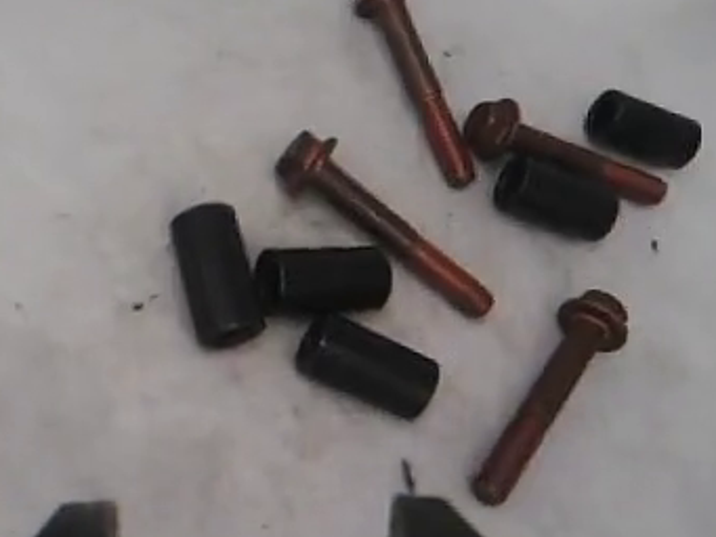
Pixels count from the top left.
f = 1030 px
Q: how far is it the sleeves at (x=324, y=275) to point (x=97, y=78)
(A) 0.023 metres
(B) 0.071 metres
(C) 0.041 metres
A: B
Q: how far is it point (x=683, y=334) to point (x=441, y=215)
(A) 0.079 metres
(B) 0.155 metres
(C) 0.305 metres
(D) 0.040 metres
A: A
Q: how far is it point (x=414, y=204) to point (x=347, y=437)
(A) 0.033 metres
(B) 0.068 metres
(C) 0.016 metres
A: B
